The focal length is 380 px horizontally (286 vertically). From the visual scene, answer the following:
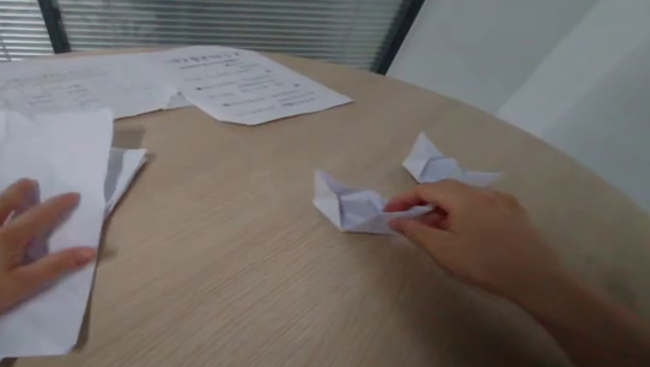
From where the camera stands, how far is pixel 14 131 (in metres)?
0.303

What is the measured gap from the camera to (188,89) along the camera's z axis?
49.5 centimetres

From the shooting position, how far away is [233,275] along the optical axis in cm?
27.4

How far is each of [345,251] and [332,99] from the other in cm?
32.2

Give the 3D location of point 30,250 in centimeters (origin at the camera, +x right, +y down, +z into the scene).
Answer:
(-21.2, 6.4, 23.2)

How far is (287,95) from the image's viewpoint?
0.540m

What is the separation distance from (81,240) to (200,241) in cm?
9.3

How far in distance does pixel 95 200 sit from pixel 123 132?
5.68 inches

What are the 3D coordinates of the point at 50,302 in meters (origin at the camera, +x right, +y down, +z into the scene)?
(-0.176, 0.103, 0.207)

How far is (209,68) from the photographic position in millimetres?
566

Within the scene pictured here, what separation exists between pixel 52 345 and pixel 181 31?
1361 mm

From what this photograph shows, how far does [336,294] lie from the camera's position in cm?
28.5

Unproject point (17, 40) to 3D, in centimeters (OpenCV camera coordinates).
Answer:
(-88.6, -56.5, 96.1)

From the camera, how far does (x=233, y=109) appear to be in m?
0.474

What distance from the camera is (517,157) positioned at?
50.8 centimetres

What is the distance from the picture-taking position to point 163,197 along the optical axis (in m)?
0.322
